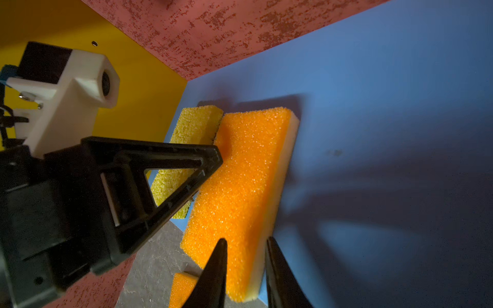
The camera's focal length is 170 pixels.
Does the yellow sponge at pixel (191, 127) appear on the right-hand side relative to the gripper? No
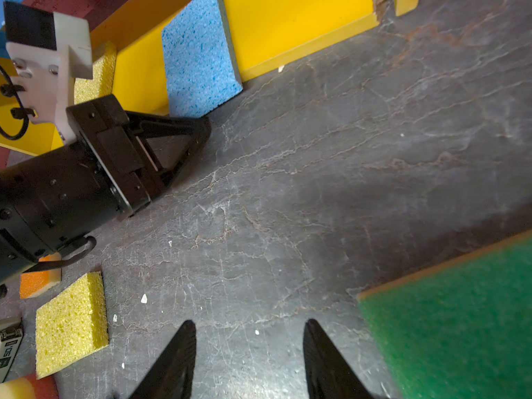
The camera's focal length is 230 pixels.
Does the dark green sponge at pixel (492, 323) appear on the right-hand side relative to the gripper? Yes
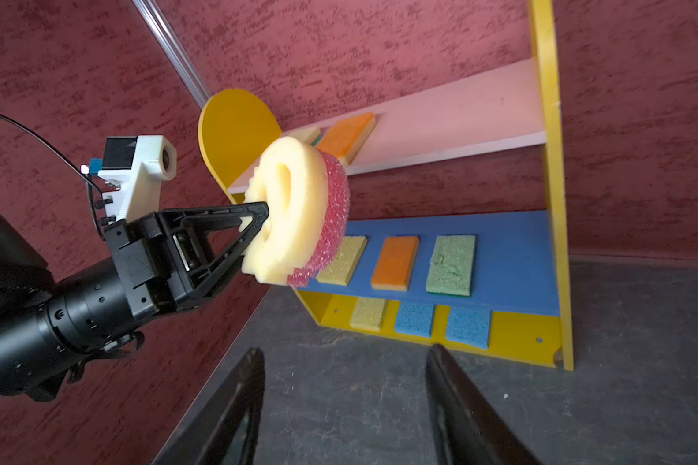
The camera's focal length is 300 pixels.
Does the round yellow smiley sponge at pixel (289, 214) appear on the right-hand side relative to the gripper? No
